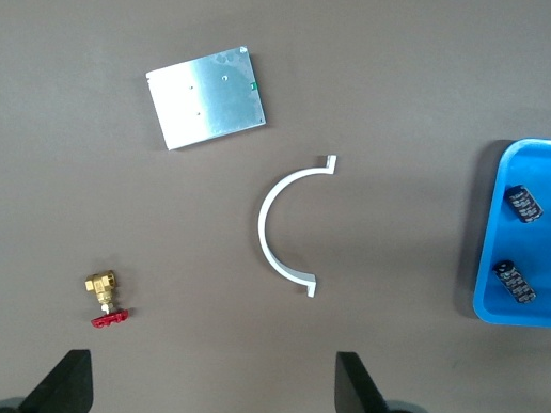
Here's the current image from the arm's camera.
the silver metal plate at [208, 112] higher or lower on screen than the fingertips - Higher.
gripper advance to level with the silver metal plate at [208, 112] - 38 centimeters.
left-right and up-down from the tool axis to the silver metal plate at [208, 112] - 3 centimeters to the left, then 16 centimeters up.
